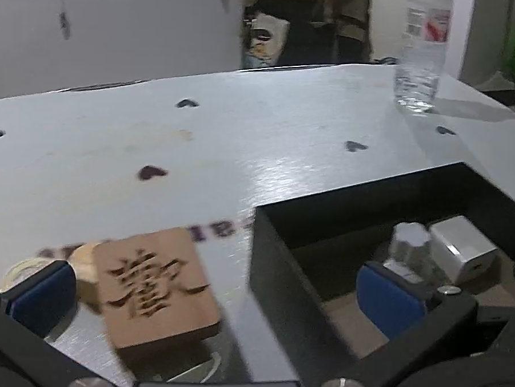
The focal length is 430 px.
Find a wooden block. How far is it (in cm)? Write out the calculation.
Pixel: (155, 293)
Edges: (100, 304), (206, 278)
Apparent size = √((206 - 100)² + (304 - 278)²) = 109 px
Physical size ≈ 6.1 cm
Depth = focal length · physical size / apparent size = 430 · 6.1 / 109 = 24.1 cm
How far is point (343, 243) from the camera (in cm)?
29.3
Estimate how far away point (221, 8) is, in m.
1.296
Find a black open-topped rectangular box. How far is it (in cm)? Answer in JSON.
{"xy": [310, 244], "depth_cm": 28.8}
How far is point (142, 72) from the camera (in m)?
1.303
